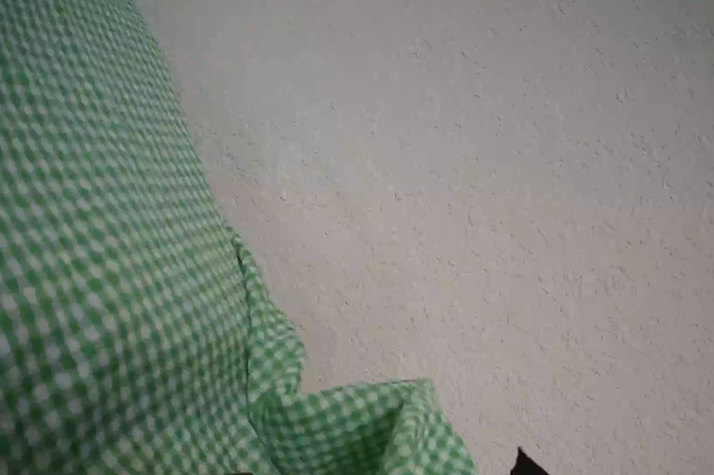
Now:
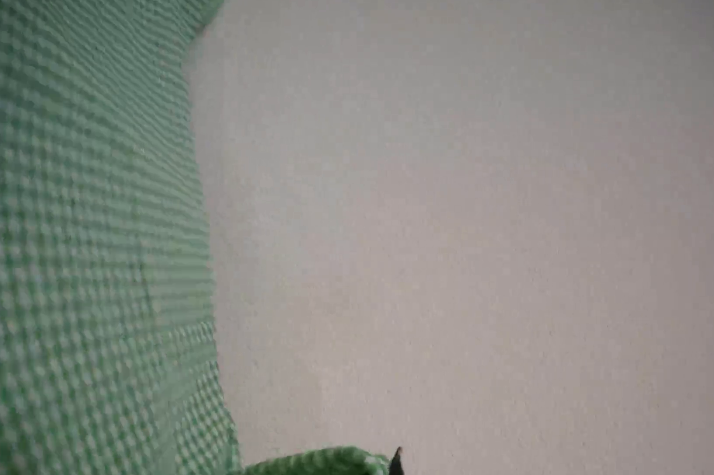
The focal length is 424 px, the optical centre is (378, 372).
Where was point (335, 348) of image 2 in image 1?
[341, 132]
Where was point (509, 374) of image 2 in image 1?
[552, 90]
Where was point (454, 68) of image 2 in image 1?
out of view
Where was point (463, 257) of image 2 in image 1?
out of view
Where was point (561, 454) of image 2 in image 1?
[641, 167]
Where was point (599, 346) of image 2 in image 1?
[643, 35]
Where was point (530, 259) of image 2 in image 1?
out of view
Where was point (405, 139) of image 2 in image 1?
out of view
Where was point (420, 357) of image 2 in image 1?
[441, 105]
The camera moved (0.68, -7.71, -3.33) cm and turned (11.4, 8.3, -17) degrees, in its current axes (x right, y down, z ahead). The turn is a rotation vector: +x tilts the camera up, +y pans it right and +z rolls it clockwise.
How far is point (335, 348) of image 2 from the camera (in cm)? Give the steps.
Same point in image 1: (341, 132)
Lens distortion: too large to triangulate
Estimated depth ≈ 28.3 cm
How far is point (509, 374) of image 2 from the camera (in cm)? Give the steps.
Same point in image 1: (552, 90)
Lens distortion: too large to triangulate
Estimated depth ≈ 27.4 cm
